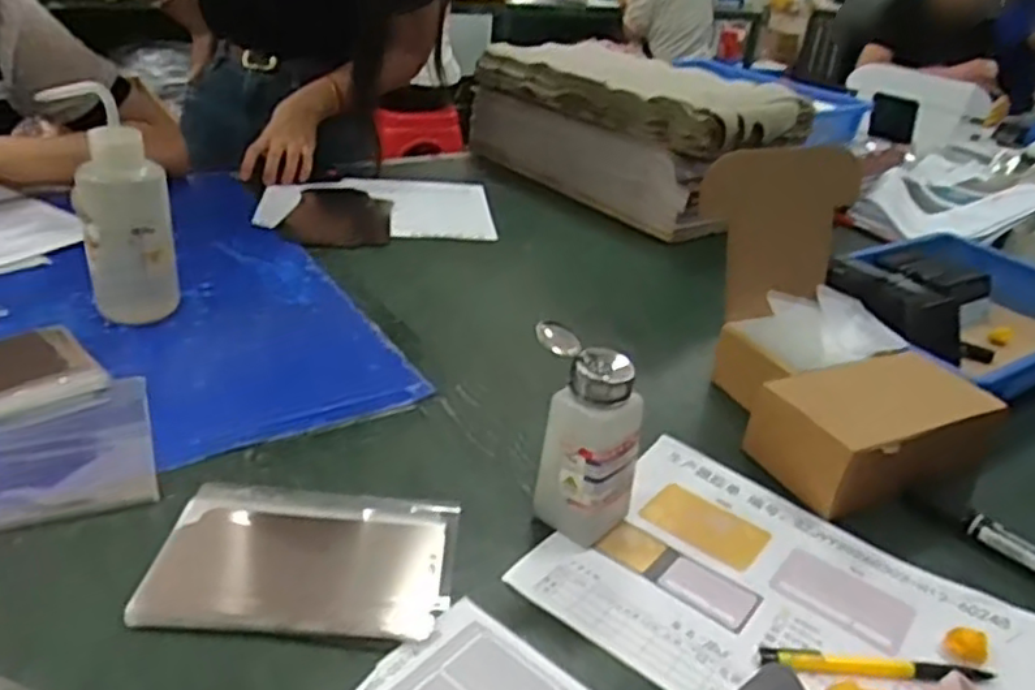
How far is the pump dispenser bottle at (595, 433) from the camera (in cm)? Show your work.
Opposite edges: (589, 346), (588, 547)
Actual span ≈ 13.5 cm
Apparent span = sqrt((589 - 588)^2 + (547 - 346)^2) = 201 px
Focal length ≈ 810 px
Distance from the camera = focal length * actual span / apparent span = 810 * 13.5 / 201 = 54.4 cm
